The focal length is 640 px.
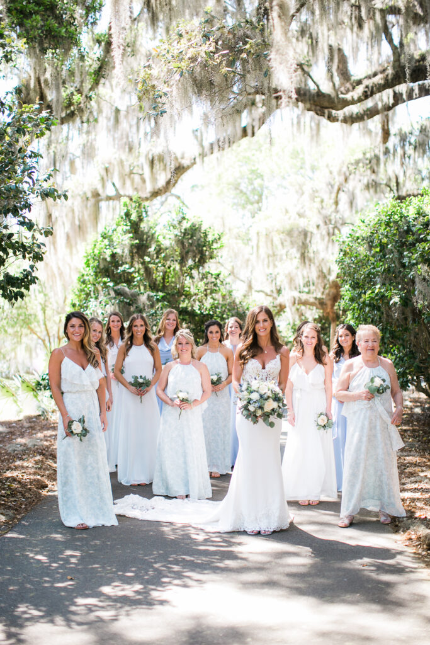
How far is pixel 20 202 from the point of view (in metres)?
6.20

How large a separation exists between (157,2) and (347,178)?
33.1ft

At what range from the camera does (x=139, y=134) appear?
14469 millimetres

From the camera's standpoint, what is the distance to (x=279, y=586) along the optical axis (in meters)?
4.41

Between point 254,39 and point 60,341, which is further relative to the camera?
point 60,341

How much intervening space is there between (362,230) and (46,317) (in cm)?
1943

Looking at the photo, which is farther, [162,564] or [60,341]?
[60,341]

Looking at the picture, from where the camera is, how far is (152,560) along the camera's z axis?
5.02m

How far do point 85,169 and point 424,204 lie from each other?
27.2 ft

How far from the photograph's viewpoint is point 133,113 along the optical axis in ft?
46.3

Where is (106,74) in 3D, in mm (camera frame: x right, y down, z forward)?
(-2048, -4670, 11992)

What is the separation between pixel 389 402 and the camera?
19.9 feet

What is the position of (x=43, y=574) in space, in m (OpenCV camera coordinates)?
(-1.25, 1.84, 4.66)

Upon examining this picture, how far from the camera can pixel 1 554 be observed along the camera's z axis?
5129 mm

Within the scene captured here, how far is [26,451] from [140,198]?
7.52 meters

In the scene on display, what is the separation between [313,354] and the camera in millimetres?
7309

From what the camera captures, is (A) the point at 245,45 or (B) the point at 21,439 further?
(B) the point at 21,439

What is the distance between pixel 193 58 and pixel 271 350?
4768mm

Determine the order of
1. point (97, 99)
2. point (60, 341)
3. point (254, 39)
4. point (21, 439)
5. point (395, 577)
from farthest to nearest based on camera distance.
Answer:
point (60, 341), point (97, 99), point (21, 439), point (254, 39), point (395, 577)

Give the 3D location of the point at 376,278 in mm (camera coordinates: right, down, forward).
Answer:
(2499, -679, 9891)

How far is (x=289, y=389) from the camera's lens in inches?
279

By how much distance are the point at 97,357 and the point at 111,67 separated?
299 inches

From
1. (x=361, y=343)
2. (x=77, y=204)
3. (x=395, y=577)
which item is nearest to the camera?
(x=395, y=577)
